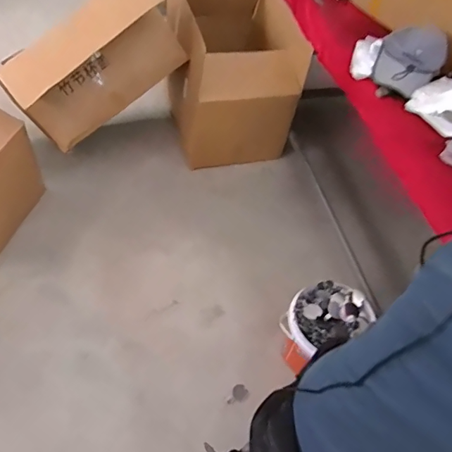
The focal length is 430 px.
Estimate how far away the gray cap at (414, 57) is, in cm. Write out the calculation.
Opposite edges: (375, 61), (446, 61)
True span ≈ 20.1 cm
Span in pixels = 446 - 375 = 71 px
Distance from the camera = focal length × true span / span in pixels = 430 × 20.1 / 71 = 121.7 cm
